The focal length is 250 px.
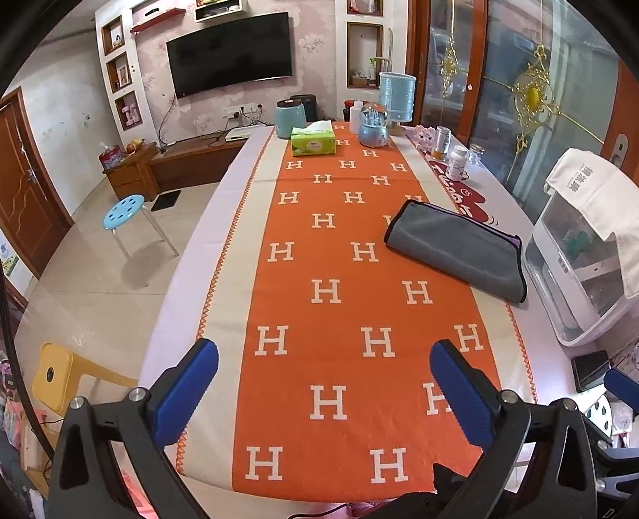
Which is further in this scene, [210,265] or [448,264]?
[210,265]

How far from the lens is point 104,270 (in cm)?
152.2

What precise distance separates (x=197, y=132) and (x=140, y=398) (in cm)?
269.7

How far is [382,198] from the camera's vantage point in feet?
1.877

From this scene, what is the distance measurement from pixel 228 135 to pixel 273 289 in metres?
2.051

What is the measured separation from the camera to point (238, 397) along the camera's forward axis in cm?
28.6

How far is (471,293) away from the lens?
38.6 centimetres

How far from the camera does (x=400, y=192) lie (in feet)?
1.945

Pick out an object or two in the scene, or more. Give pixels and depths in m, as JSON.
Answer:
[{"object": "grey towel", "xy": [458, 249], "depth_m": 0.438}, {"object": "long table", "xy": [207, 237], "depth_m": 0.499}, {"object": "orange H-pattern runner", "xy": [322, 320], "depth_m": 0.366}, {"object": "green tissue box", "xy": [313, 142], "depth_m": 0.706}]

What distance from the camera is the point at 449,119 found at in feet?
3.609

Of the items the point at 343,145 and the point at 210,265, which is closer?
the point at 210,265

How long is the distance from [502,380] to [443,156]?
0.700 metres

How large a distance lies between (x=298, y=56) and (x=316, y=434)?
7.897 ft

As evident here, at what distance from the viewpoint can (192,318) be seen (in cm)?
36.8

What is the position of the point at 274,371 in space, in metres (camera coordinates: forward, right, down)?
(0.312, -0.061, 0.150)

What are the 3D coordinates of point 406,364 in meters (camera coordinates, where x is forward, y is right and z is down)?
(0.313, 0.120, 0.144)

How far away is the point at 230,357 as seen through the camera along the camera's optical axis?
325mm

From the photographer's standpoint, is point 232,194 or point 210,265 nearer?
point 210,265
